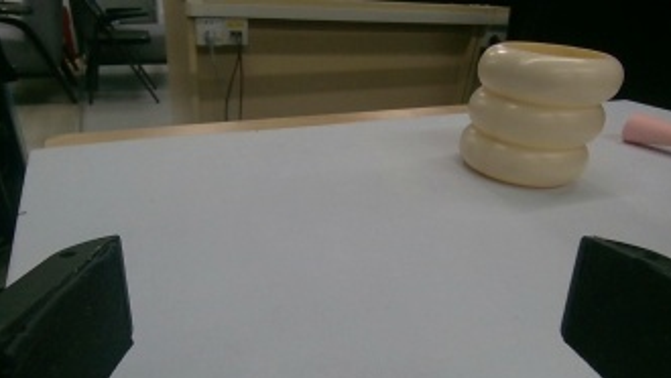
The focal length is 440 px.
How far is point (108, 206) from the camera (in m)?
0.296
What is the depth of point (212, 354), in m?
0.188
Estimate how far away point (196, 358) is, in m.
0.185
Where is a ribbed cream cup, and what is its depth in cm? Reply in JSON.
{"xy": [541, 112], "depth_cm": 32.9}
